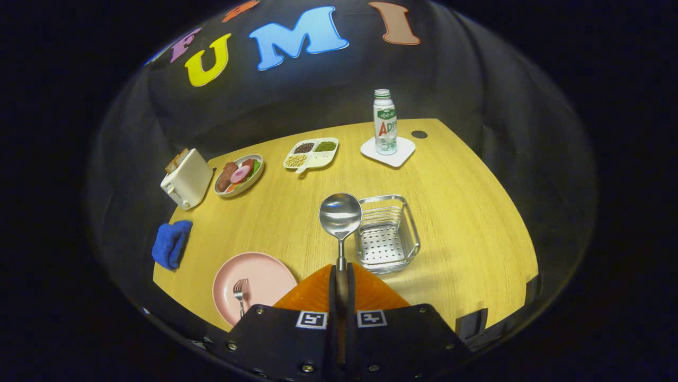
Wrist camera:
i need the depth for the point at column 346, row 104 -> 62.5 cm
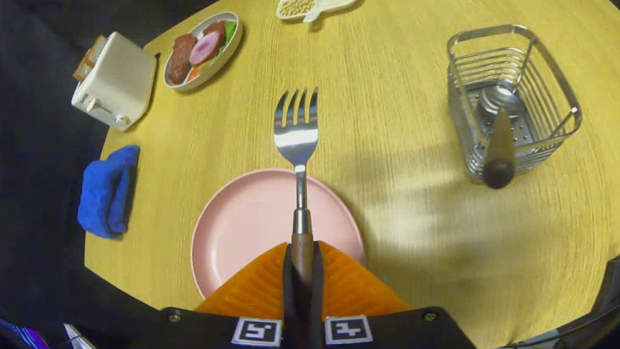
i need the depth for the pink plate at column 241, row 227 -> 29.8 cm
